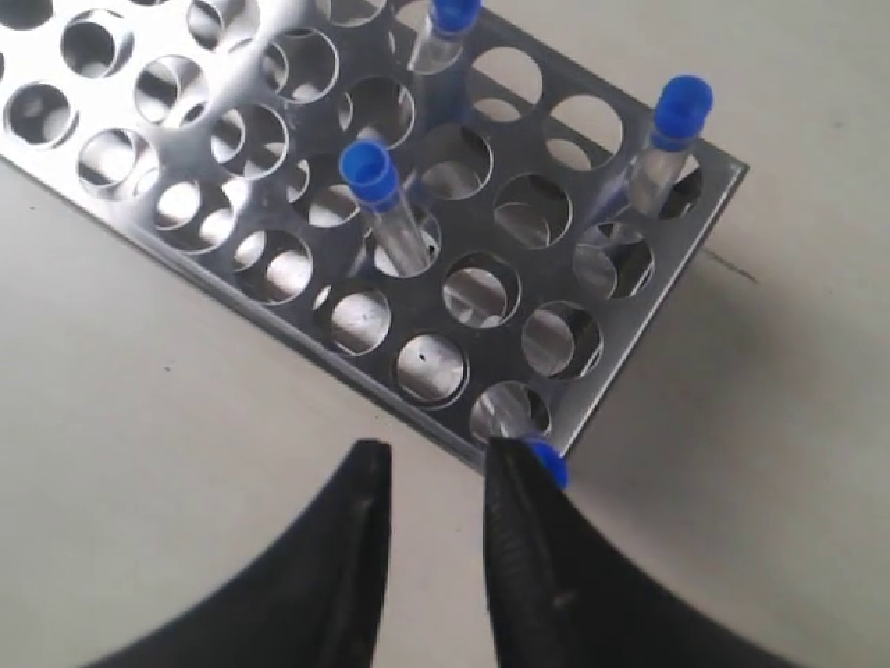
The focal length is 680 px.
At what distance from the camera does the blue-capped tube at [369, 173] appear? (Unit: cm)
about 15.5 cm

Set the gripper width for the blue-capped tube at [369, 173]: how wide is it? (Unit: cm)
about 1.1 cm

